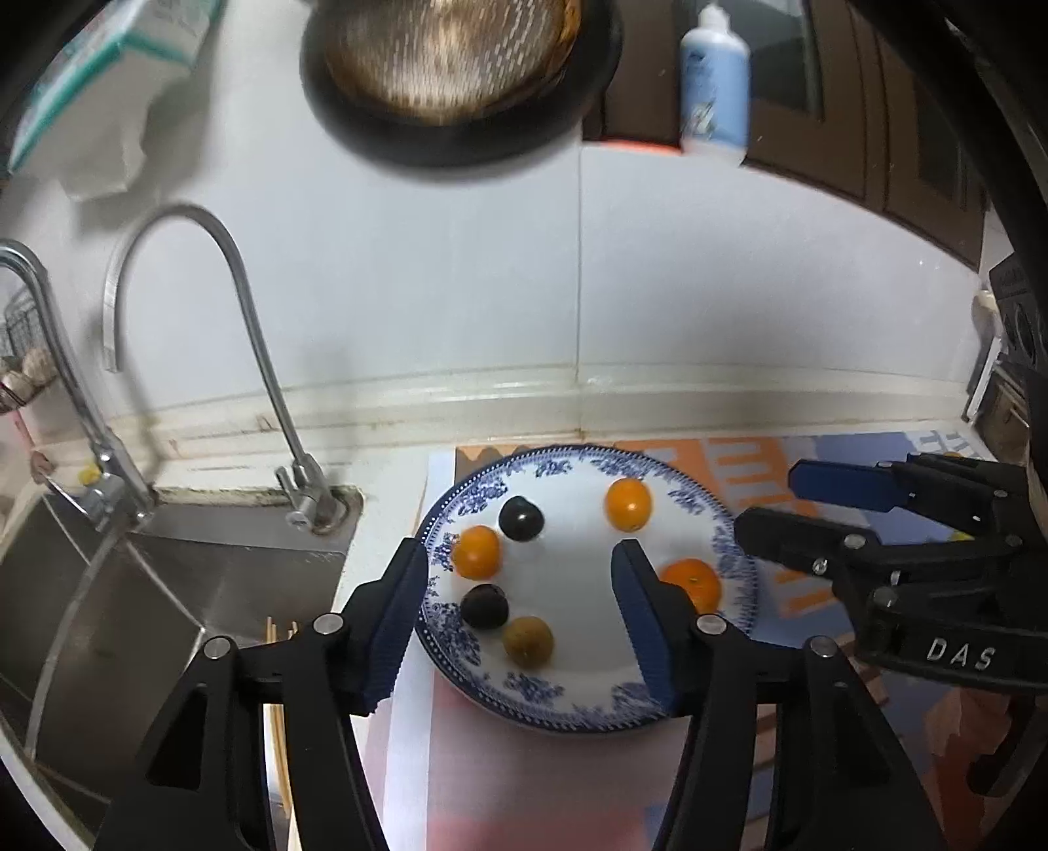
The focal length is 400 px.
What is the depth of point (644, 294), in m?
0.299
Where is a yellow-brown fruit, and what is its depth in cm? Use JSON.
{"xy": [528, 642], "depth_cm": 18.3}
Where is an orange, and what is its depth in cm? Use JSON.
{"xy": [477, 552], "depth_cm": 22.9}
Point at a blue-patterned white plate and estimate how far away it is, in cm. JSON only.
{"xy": [570, 590], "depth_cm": 22.7}
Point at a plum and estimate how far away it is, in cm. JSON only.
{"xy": [485, 606], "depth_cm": 20.1}
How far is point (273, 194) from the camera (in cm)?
22.7
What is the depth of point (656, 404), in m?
0.345
